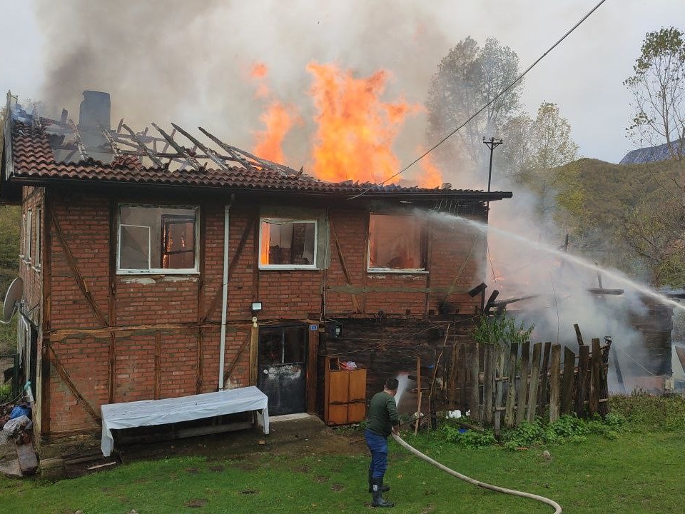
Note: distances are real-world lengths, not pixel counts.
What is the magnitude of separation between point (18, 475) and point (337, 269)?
7.72m

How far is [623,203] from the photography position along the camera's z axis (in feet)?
196

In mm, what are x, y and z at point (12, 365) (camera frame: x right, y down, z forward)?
(-13782, 4514, 22378)

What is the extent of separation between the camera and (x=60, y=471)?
9759mm

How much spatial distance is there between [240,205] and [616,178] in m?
64.6

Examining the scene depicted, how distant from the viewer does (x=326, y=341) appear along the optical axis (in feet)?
42.9

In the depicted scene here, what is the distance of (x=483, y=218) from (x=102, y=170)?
8.99m

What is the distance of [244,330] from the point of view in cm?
1242

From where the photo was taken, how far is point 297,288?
12.9 meters

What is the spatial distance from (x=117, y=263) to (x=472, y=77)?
108 ft

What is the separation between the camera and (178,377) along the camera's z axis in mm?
11804

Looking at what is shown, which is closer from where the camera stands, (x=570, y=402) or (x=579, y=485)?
(x=579, y=485)

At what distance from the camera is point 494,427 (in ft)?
33.8

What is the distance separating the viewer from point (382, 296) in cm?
1354

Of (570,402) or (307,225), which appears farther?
(307,225)

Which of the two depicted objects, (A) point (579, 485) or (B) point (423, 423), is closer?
(A) point (579, 485)

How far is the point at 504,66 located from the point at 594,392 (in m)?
32.2

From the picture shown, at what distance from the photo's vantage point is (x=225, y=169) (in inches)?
516

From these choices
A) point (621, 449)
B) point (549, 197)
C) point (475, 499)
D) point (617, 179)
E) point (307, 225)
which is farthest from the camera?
point (617, 179)

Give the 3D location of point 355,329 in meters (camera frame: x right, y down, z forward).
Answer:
(0.32, 1.79, 13.33)

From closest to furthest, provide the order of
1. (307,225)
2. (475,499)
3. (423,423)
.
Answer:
(475,499) → (423,423) → (307,225)

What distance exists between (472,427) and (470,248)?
507 cm

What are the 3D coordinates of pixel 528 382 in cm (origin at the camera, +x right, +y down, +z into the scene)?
(359, 242, 1050)
